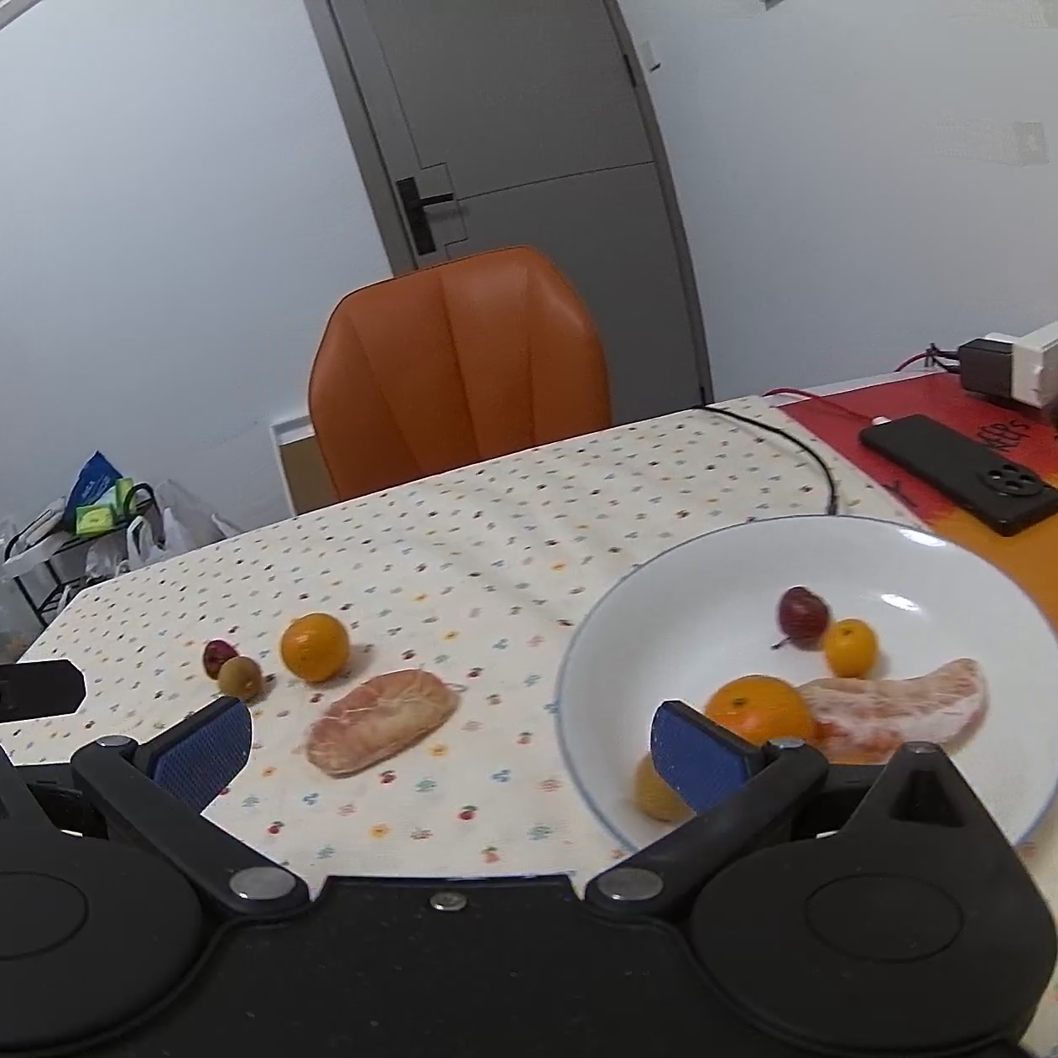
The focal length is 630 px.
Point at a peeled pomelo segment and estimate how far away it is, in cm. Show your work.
Position in the image: (395, 710)
Edge pixels: (307, 756), (444, 683)
Apparent span = sqrt((444 - 307)**2 + (756 - 683)**2) = 155 px
Real span ~ 7.4 cm
Depth = focal length * real span / apparent span = 630 * 7.4 / 155 = 30.1 cm
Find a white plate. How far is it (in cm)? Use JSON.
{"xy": [689, 622], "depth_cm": 27.3}
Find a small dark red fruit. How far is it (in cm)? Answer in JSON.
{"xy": [800, 615], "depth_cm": 24.2}
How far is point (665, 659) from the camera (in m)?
0.263
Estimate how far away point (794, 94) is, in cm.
81.0
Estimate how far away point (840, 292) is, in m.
0.974
